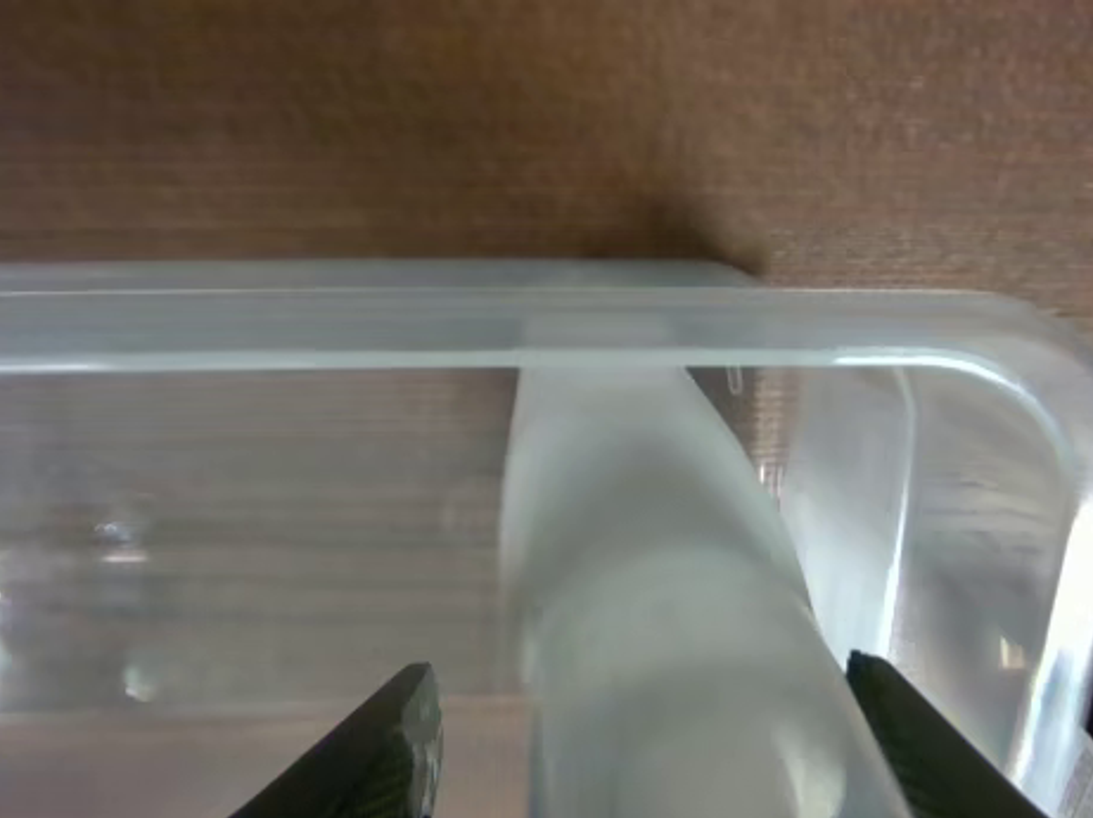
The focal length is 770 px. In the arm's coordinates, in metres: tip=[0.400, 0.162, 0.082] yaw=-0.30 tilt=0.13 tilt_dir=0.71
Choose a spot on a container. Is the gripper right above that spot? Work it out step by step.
Container: at (183, 446)
Going straight down, the gripper lands at: (588, 452)
Error right in the picture ≈ -0.092 m
Error up in the picture ≈ 0.003 m
Picture right, in the arm's axes = (cos(yaw), sin(yaw)) = (cos(-0.30), sin(-0.30)) = (0.955, -0.296)
Picture up, in the arm's axes = (-sin(yaw), cos(yaw)) = (0.296, 0.955)
Move = error right × picture right + error up × picture up = -0.092 × (0.955, -0.296) + 0.003 × (0.296, 0.955) = (-0.087, 0.030) m
Goal = tip + move = (0.400, 0.162) + (-0.087, 0.030) = (0.313, 0.192) m
Length of the move = √((-0.087)² + 0.030²) = 0.092 m
Lined up (within 0.02 m)? 0.092 ≥ 0.02, so no
